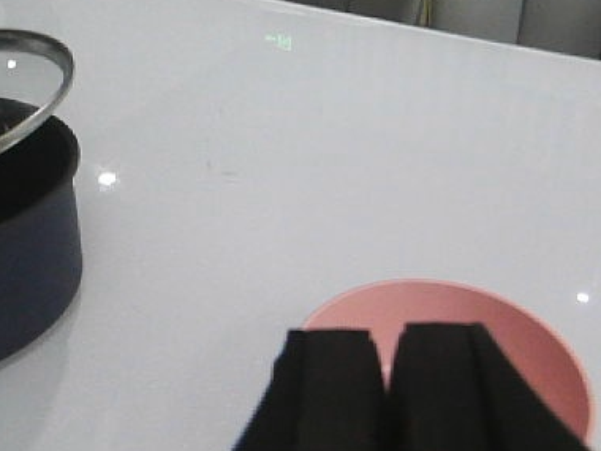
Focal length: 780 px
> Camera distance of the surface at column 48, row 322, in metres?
I'd estimate 0.441 m.
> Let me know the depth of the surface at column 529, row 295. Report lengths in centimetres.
That's 48.4 cm.
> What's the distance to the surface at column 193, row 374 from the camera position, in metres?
Maybe 0.424 m.
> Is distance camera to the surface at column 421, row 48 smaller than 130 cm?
yes
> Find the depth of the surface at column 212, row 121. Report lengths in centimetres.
Roughly 67.2 cm from the viewpoint.
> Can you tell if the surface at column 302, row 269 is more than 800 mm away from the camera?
no
